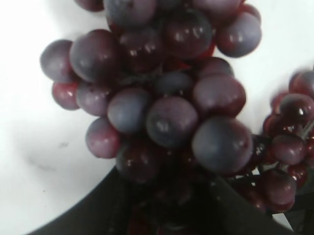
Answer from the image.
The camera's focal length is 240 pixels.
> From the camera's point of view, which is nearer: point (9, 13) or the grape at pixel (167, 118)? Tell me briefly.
The grape at pixel (167, 118), I think.
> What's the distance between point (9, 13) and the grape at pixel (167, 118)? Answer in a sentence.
My estimate is 9.3 centimeters.
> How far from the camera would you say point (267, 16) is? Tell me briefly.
14.0 centimeters from the camera.
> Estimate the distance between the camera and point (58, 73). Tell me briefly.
9.6 centimeters.
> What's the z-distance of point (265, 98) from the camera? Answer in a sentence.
Point (265, 98) sits about 15.9 centimeters away.
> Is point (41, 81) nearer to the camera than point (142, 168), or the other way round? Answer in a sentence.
The nearer one is point (142, 168).
